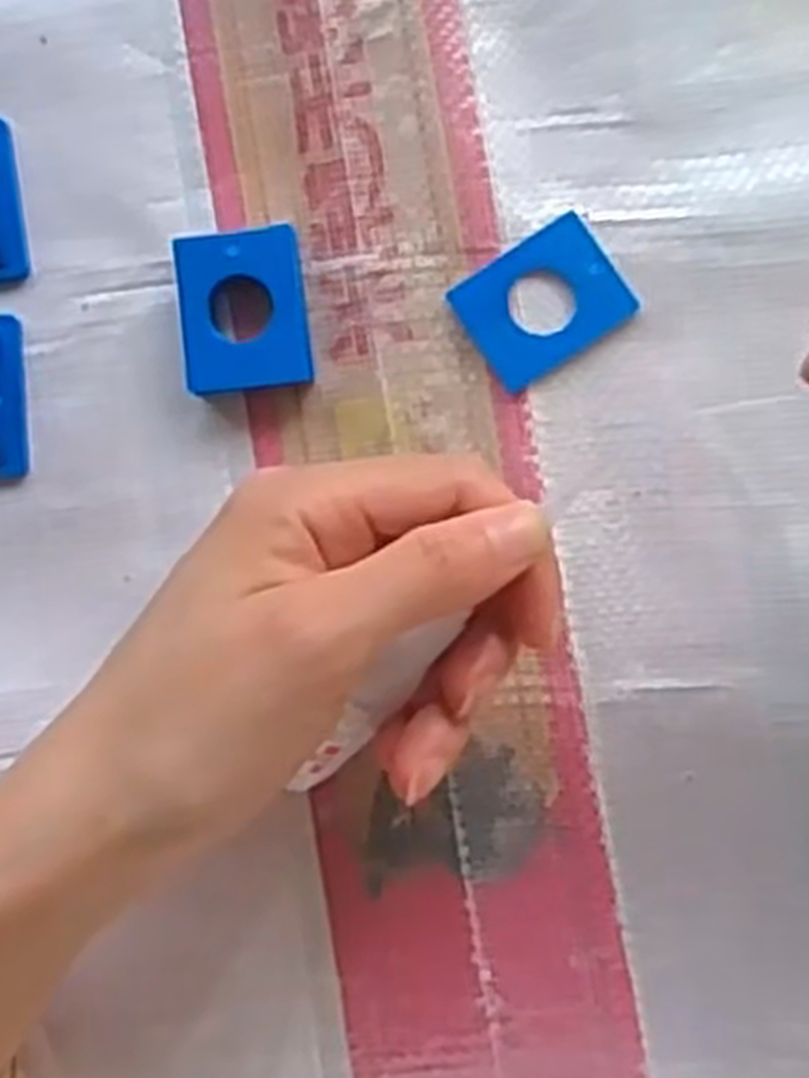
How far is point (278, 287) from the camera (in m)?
0.346
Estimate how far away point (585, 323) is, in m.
0.347
